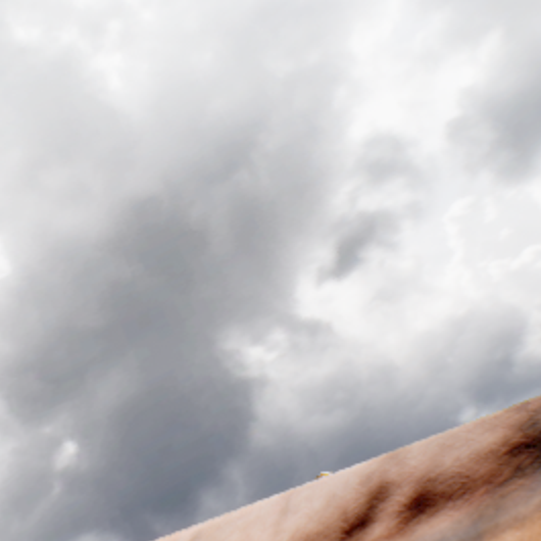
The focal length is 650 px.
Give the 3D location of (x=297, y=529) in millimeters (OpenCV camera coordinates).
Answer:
(81, 1502, 4229)

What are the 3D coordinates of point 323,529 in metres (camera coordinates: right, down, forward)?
(0.22, 1.43, 4.05)

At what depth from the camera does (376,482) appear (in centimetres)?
422

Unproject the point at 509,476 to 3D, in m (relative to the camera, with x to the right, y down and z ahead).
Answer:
(1.04, 0.93, 3.55)

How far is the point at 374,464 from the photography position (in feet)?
14.6

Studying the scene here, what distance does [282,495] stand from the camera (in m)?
4.81

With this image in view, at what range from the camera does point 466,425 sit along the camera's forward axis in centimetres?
426

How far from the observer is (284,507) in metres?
4.61

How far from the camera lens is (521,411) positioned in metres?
4.06

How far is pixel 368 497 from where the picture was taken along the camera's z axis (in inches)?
162

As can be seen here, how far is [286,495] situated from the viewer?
4.77m

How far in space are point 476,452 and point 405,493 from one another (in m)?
0.43

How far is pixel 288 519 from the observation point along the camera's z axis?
441 centimetres
